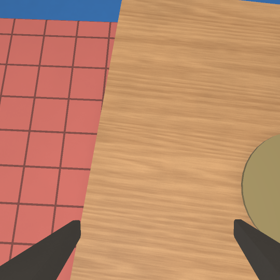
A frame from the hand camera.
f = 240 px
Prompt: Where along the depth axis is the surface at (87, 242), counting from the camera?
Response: 20 centimeters

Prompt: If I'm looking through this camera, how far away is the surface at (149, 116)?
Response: 21 centimeters

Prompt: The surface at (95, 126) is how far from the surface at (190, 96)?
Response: 9 centimeters

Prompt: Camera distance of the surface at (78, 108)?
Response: 22 centimeters

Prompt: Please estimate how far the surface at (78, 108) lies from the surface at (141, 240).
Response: 13 centimeters

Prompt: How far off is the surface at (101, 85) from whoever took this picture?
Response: 23 centimeters

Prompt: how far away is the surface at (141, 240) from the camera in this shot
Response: 19 centimeters

